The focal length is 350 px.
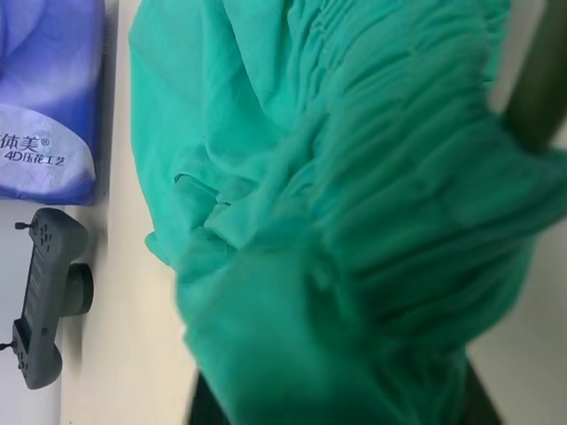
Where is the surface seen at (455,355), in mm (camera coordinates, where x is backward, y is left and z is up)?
(-73, -37, -30)

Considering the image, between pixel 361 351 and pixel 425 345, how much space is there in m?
0.02

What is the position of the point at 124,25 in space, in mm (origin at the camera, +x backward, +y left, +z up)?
(-378, 174, 207)

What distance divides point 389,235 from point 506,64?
6.3cm

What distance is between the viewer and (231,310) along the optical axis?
69 millimetres

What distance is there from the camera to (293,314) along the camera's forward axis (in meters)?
0.07

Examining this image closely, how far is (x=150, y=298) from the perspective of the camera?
30.3 centimetres

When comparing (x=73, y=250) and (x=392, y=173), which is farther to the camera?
(x=73, y=250)

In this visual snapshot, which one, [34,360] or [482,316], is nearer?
[482,316]

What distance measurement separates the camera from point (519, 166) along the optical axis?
0.277ft

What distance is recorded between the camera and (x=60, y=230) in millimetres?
359

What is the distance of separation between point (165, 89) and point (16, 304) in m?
0.40

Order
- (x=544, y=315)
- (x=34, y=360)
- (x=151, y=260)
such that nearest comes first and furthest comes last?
(x=544, y=315) → (x=151, y=260) → (x=34, y=360)

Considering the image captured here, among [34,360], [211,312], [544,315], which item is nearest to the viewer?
[211,312]

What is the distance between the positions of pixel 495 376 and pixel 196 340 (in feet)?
0.34

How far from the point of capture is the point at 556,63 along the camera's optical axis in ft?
0.28

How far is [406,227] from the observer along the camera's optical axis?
8.0cm

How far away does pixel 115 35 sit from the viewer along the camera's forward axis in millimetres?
385

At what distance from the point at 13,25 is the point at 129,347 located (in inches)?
13.19

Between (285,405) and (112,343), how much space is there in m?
0.36

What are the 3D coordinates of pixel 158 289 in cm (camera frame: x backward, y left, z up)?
(-29.3, 10.5, -6.5)

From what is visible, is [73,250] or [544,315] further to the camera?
[73,250]

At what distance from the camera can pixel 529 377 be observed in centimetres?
10.7
